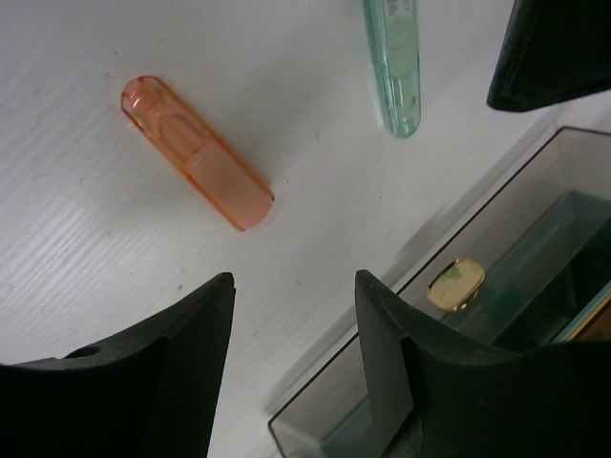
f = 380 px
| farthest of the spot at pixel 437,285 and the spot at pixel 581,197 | The spot at pixel 581,197 |
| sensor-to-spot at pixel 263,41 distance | 171mm |
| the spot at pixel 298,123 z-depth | 196mm |
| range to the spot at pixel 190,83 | 164mm |
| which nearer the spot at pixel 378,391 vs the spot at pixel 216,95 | The spot at pixel 378,391 |
